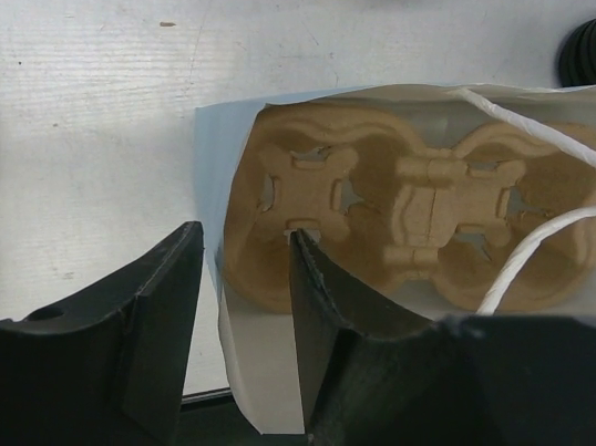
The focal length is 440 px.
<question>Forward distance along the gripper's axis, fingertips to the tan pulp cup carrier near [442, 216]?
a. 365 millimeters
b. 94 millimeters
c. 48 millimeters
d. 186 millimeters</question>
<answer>c. 48 millimeters</answer>
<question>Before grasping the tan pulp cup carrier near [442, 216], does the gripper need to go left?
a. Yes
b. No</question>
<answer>b. No</answer>
